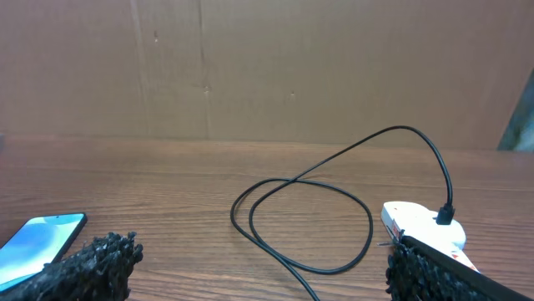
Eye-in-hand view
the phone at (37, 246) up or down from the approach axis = down
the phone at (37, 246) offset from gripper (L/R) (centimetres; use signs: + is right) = -27.5
